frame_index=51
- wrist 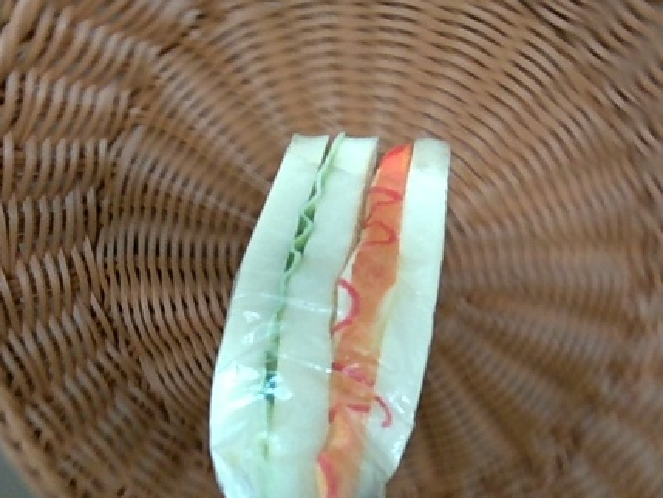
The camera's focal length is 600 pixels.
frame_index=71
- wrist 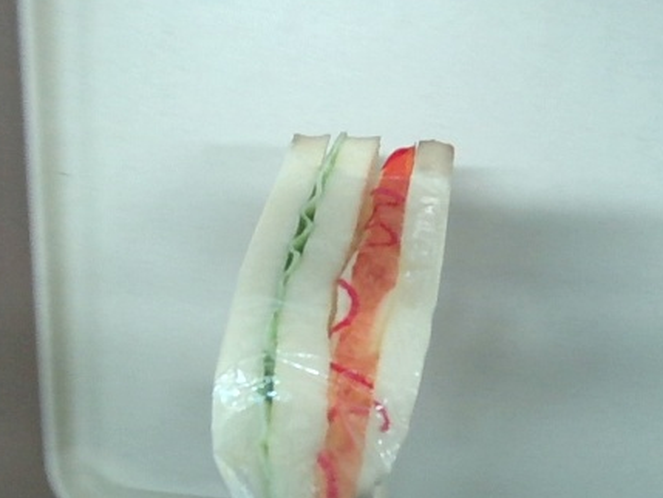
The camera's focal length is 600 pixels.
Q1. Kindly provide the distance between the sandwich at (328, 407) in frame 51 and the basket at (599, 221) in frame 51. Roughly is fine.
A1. ~151 mm

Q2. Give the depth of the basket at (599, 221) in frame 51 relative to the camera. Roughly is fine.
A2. ~226 mm

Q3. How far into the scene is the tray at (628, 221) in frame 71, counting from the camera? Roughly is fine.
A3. ~224 mm

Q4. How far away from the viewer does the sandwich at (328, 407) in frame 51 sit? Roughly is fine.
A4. ~125 mm

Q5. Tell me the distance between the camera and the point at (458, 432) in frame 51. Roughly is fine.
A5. ~246 mm

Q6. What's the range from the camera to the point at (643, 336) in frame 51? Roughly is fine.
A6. ~230 mm

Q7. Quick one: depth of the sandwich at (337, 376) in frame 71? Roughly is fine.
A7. ~119 mm

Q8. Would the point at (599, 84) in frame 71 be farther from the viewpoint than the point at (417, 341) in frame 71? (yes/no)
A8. yes

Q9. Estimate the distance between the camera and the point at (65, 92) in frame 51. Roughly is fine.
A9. ~214 mm

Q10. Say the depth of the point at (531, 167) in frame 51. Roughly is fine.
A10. ~225 mm

